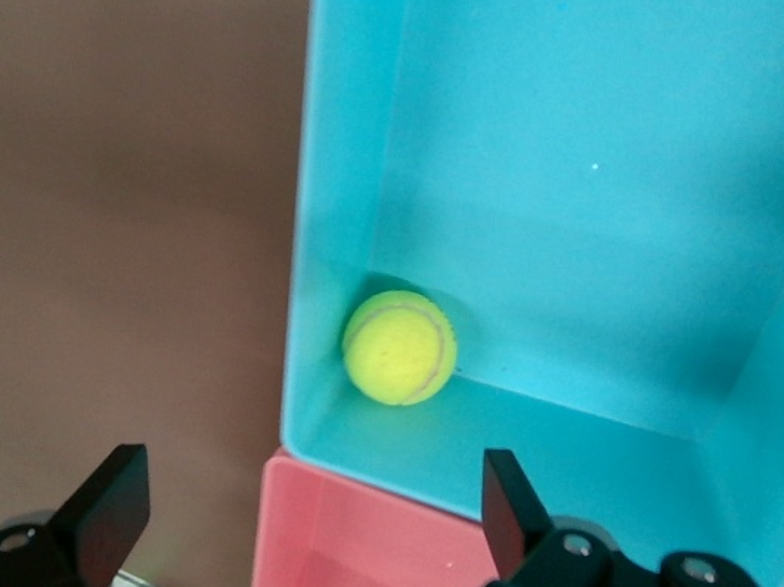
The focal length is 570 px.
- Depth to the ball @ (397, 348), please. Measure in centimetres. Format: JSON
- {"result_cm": 30.6}
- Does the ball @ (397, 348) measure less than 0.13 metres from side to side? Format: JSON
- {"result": true}
